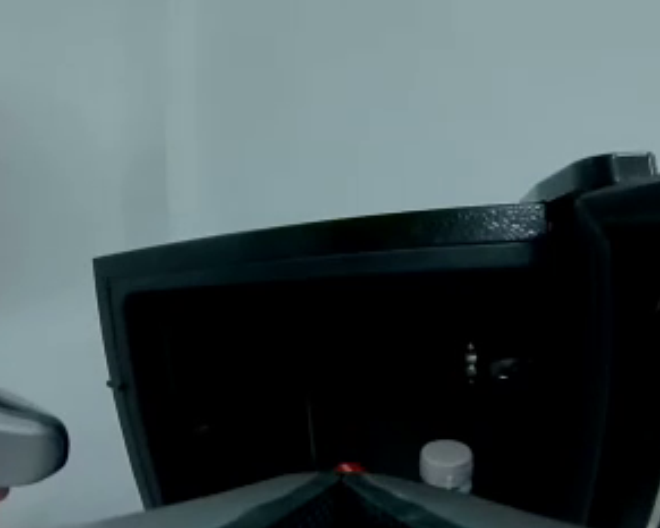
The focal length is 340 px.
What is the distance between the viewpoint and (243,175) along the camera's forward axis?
62.0 cm

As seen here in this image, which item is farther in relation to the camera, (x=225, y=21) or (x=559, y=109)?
(x=225, y=21)

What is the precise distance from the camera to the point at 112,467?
54.2 cm

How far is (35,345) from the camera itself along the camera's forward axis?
0.464m

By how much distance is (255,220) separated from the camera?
0.615m

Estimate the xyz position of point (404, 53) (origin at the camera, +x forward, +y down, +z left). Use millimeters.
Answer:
(514, -343, -116)

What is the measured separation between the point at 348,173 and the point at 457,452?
44.4 centimetres

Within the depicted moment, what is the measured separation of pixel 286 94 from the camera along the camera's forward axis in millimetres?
586

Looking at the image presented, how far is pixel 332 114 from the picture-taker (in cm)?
55.9

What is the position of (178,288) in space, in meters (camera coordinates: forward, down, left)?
(0.240, 0.016, 0.111)

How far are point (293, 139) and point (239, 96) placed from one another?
15.2cm

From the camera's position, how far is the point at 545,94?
1.453ft

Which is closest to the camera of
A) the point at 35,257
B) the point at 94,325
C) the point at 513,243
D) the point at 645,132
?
the point at 513,243

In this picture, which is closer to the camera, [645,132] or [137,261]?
[137,261]

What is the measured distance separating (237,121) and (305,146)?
15.3 centimetres

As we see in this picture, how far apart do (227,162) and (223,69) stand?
193 millimetres

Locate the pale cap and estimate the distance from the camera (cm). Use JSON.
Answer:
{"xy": [447, 467], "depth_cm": 21.1}

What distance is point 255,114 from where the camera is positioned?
23.94 inches
